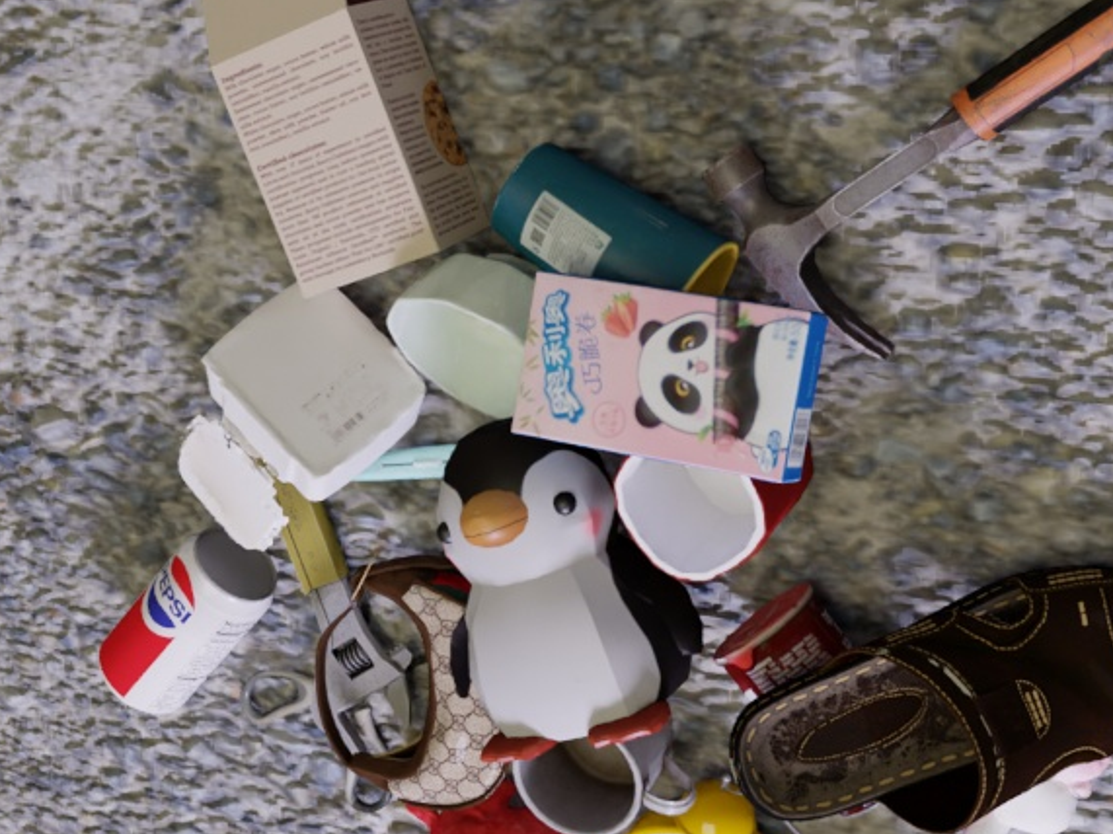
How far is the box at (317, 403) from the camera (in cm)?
109.6
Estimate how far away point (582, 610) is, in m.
0.961
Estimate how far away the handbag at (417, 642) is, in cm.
113.5
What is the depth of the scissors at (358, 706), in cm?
121.0
